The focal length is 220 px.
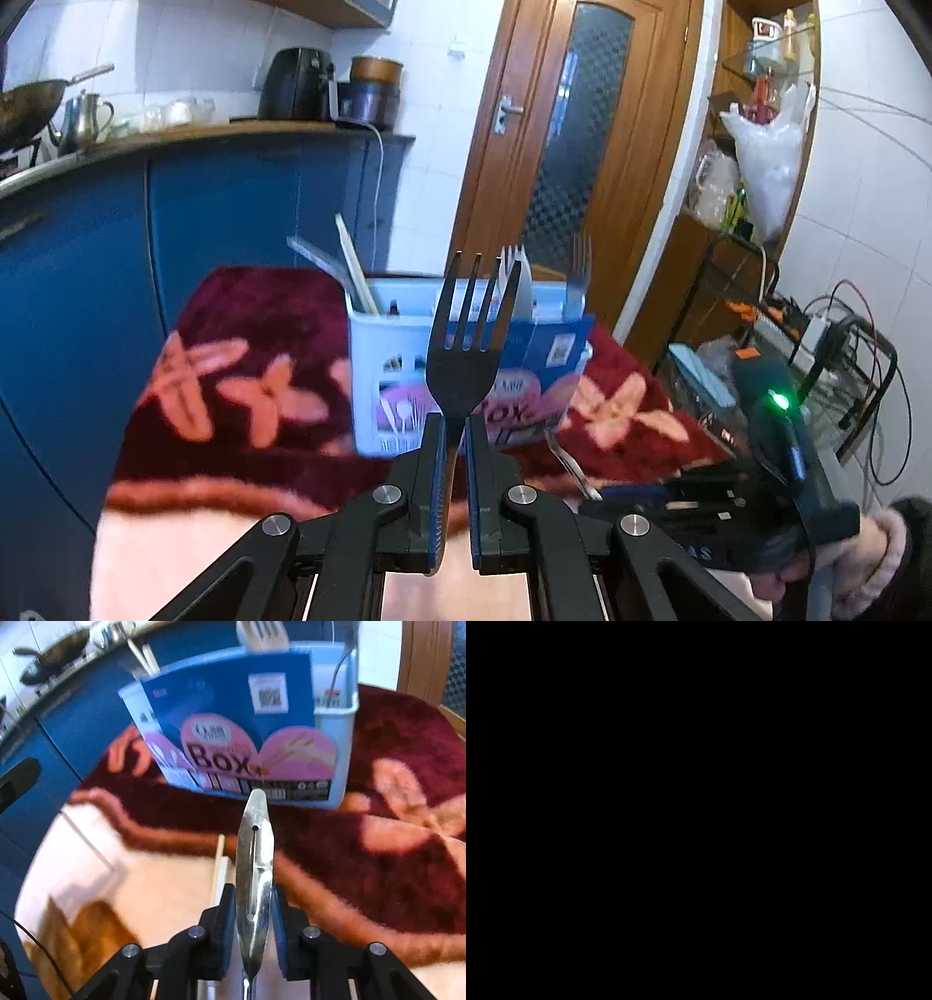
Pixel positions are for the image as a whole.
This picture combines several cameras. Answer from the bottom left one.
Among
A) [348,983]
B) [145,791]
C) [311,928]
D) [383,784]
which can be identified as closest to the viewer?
[348,983]

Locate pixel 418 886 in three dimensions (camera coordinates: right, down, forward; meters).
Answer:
(0.129, 0.050, 0.105)

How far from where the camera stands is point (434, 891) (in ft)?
0.324

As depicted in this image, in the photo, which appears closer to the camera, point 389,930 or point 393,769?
point 389,930

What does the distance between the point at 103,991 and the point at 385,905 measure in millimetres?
157

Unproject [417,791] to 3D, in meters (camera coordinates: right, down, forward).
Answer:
(0.180, -0.025, 0.159)

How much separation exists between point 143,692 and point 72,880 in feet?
0.672

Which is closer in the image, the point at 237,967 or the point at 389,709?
the point at 237,967

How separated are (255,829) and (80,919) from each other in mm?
191

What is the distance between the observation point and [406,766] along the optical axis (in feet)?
0.561

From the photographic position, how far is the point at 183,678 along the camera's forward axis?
0.120 meters

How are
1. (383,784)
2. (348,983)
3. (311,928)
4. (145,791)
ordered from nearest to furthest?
(348,983), (311,928), (383,784), (145,791)

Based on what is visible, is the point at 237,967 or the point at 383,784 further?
the point at 383,784

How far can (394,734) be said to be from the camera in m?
0.207

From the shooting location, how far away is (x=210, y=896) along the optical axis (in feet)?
0.476

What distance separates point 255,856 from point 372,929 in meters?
0.090

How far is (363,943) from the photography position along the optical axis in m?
0.098

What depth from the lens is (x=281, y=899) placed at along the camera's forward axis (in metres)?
0.097

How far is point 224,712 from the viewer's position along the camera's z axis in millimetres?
129

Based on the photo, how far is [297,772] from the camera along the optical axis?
0.147 meters

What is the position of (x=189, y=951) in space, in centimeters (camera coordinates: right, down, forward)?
(-1.6, 4.7, 6.2)

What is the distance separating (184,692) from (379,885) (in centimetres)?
18.2

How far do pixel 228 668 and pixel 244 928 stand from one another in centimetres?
14.3
